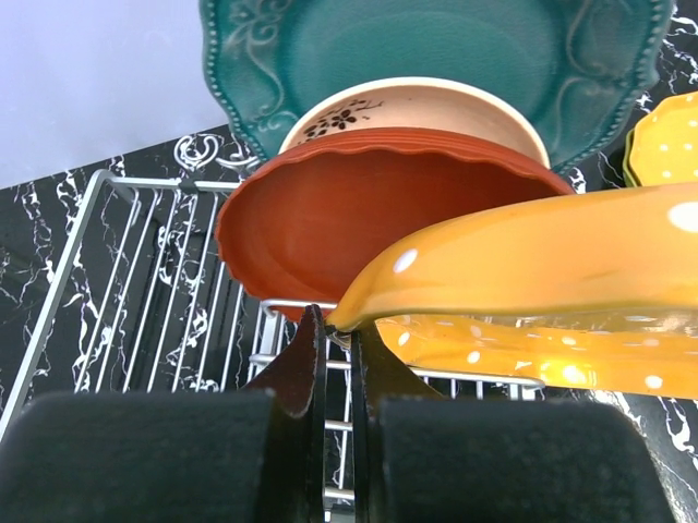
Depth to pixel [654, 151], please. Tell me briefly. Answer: Close to 48.5 cm.
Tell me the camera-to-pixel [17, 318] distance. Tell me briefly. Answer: The camera is 47.8 cm from pixel [17, 318].
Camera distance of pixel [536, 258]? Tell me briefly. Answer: 8.3 cm or so.
